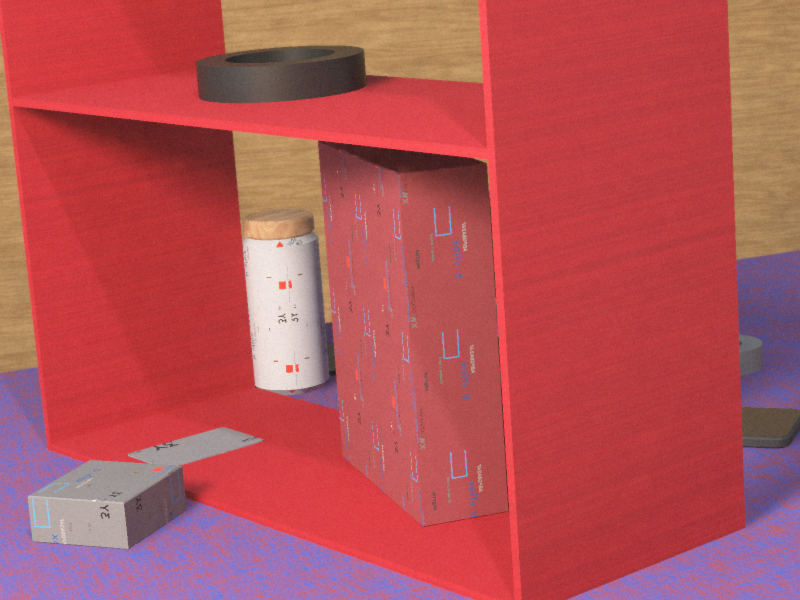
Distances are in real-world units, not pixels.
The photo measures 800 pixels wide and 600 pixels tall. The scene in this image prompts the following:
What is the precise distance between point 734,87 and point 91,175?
3223mm

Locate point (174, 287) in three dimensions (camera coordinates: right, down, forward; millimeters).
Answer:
(-175, -10, 1606)

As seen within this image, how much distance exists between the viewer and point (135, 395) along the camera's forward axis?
159.6cm

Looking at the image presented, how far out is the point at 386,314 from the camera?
4.332ft

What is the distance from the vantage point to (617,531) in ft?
3.964

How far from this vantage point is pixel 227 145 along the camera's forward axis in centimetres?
162.1

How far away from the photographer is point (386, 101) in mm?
1330

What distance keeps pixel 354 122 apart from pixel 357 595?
0.925ft

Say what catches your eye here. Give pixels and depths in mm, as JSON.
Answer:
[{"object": "card", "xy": [196, 447], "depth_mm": 1512}, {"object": "box", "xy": [415, 327], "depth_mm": 1281}]

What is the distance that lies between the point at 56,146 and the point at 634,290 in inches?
20.51

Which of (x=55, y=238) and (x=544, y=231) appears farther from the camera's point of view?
(x=55, y=238)

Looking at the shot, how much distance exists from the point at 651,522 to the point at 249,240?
0.526 meters

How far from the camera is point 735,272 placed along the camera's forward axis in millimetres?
1247

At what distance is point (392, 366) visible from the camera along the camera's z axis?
132.3 cm

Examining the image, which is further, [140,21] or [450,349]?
[140,21]

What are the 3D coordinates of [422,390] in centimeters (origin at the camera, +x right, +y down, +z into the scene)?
(1.4, 5.6, 129.0)

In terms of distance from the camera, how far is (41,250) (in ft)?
5.005
